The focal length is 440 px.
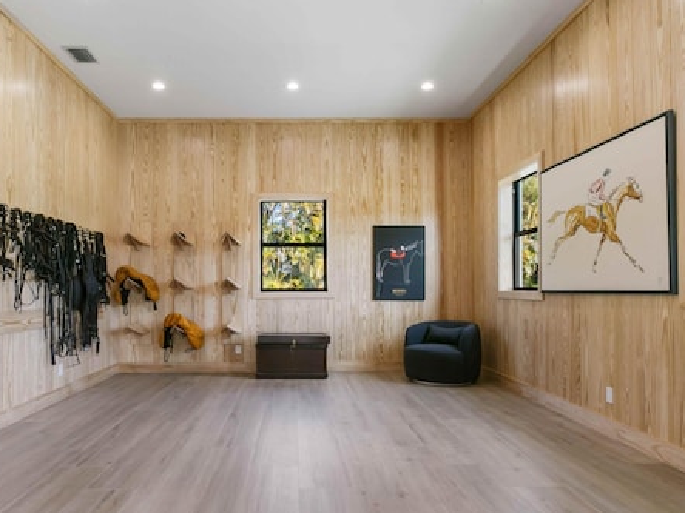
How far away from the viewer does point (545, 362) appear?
4.53 m

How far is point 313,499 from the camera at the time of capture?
90.9 inches

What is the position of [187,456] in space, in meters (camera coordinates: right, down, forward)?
(-1.07, 1.38, 2.85)

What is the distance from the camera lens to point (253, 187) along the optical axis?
249 inches

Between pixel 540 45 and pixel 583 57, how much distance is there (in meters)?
0.76

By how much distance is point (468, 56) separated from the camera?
4.89 meters

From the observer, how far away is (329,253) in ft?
21.0

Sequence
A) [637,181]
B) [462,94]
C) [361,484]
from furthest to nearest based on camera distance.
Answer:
[462,94] > [637,181] > [361,484]

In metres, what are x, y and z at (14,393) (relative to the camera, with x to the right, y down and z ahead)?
(-2.88, 1.20, 3.54)

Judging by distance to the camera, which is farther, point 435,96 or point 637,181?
point 435,96

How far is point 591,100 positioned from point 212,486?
413cm

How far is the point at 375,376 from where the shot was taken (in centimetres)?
591

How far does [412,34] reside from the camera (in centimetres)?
441

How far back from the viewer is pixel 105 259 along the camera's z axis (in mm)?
5353

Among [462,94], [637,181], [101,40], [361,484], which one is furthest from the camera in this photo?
[462,94]

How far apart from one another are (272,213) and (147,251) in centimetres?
187

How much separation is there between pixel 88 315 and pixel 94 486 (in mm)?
2862

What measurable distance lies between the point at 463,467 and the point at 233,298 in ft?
13.5

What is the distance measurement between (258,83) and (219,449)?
4079 millimetres

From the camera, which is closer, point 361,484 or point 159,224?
point 361,484

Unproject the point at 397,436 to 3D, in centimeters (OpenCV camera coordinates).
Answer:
(41, 142, 344)

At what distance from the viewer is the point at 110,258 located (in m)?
5.81
